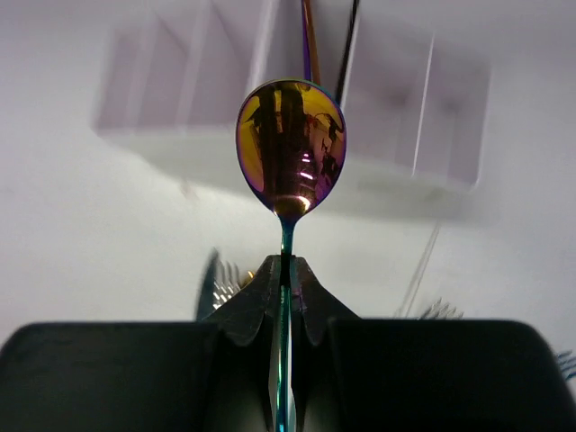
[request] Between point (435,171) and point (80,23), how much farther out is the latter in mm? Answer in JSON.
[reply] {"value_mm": 52}
